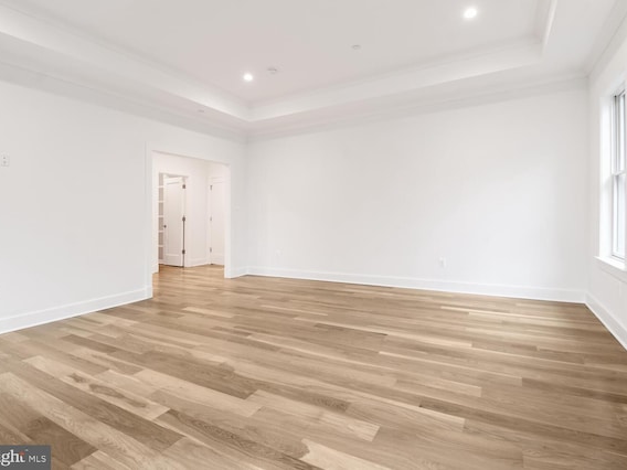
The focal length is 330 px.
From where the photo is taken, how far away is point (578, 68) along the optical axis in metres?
3.86

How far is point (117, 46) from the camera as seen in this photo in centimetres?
388

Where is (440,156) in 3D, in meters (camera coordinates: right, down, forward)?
(1.93, -1.19, 4.90)

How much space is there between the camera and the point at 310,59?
13.7 feet

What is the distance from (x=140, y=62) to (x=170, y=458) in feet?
14.3

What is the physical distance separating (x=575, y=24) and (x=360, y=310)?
359 cm

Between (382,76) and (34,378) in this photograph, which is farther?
(382,76)

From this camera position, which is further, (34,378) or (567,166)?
(567,166)

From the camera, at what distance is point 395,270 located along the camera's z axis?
5.28m

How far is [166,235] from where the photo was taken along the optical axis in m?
8.62

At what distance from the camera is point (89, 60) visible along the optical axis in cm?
366

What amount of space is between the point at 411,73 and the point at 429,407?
4.14 m

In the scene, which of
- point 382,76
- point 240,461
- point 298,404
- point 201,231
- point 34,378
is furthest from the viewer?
point 201,231

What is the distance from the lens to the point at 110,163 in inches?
171

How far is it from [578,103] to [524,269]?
222cm

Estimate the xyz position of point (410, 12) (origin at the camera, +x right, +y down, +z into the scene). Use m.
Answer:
(0.96, -2.20, 3.21)

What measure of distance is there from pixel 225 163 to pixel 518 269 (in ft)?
16.8

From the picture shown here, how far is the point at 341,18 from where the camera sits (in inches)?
131

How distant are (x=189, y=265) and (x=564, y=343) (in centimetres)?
745

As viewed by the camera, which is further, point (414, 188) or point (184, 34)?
point (414, 188)

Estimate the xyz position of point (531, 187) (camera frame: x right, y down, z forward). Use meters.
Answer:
(2.93, -0.64, 4.29)

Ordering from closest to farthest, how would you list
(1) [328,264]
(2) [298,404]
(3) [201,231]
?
(2) [298,404] < (1) [328,264] < (3) [201,231]

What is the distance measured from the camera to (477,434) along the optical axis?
160 centimetres
